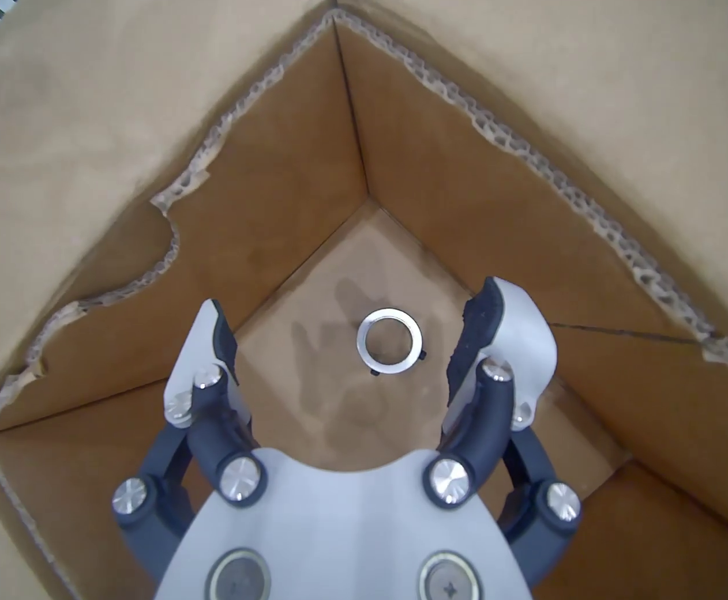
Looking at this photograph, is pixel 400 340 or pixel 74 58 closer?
pixel 74 58

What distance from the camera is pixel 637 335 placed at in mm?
91

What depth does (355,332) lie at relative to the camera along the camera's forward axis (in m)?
0.23

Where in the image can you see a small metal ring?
(389,340)

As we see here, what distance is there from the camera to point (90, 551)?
0.343ft

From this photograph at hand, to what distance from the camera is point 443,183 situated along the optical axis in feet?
0.37

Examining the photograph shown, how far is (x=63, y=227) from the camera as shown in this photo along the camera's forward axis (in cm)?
8.2

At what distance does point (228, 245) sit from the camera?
0.14 metres

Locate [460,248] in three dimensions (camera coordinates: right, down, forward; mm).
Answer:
(57, -31, 166)

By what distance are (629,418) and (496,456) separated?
149 mm

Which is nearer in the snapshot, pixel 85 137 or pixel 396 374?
pixel 85 137

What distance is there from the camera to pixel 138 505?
61 millimetres

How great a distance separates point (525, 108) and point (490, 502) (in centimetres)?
25.9

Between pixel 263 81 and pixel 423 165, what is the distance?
6.7cm

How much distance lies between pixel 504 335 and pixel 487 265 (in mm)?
79

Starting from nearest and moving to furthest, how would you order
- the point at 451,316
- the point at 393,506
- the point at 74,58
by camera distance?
the point at 393,506, the point at 74,58, the point at 451,316

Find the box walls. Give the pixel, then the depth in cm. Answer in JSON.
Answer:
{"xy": [458, 187], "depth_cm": 10.7}

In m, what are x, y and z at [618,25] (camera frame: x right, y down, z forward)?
(0.058, -0.062, 0.052)

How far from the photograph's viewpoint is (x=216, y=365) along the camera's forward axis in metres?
0.09
